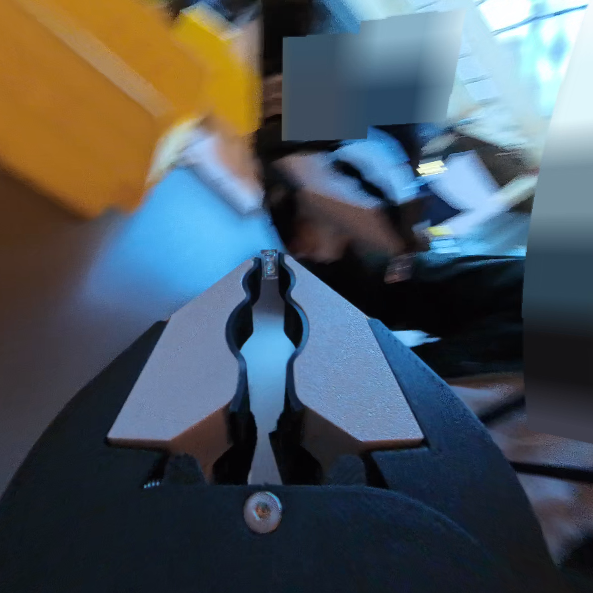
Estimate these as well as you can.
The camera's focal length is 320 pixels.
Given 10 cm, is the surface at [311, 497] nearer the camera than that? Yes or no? Yes.
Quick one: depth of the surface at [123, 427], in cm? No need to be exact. 6 cm.
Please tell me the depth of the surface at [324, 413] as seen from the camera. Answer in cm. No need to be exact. 7 cm.
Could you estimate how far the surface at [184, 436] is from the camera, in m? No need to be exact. 0.06 m.
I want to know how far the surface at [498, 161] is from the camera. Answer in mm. 4918 mm.
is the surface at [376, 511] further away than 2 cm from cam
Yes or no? Yes.
